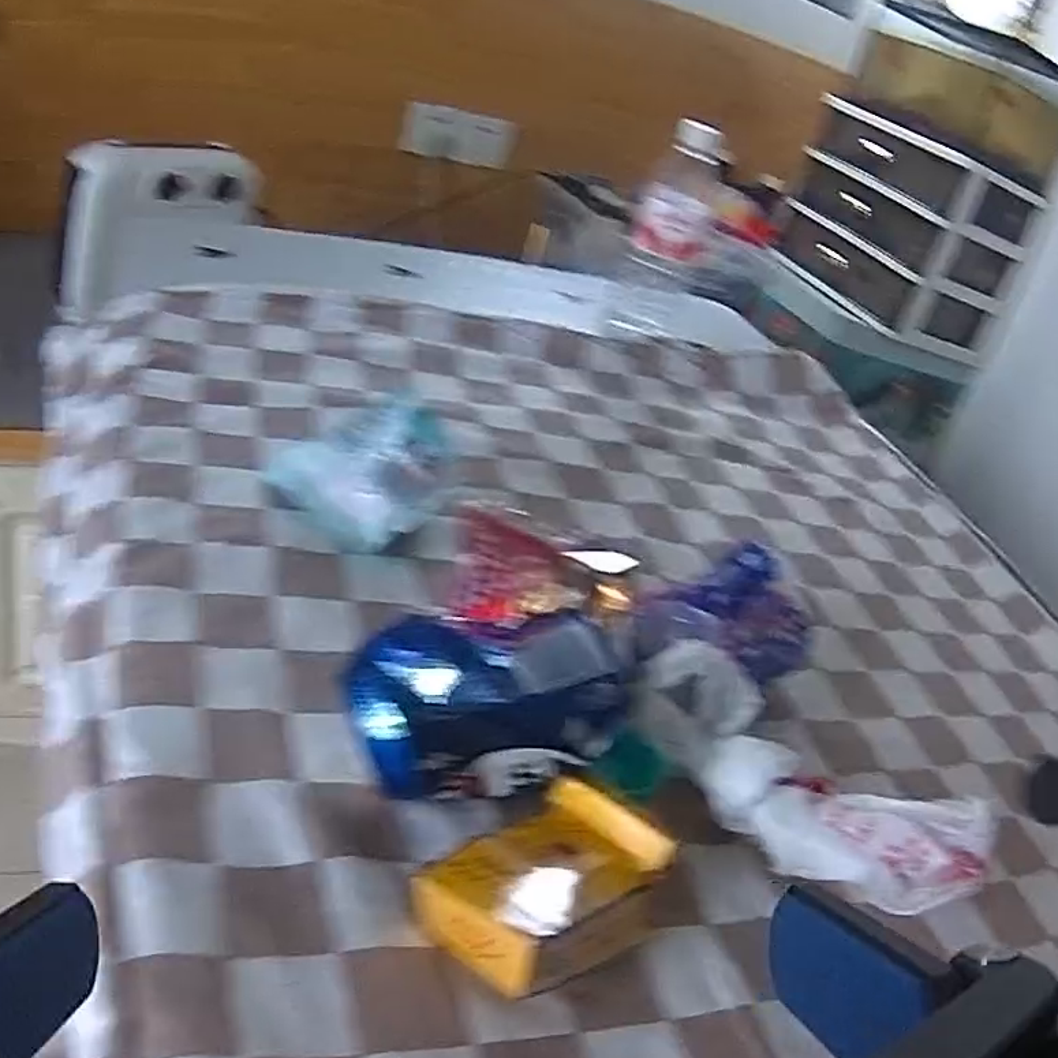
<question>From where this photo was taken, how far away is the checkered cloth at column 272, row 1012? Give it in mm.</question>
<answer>305 millimeters</answer>
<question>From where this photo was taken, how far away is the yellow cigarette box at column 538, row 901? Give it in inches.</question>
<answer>13 inches</answer>
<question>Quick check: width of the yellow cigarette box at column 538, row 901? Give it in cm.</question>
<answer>6 centimeters</answer>
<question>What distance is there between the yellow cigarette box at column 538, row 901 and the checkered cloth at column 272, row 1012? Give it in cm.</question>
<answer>9 centimeters</answer>
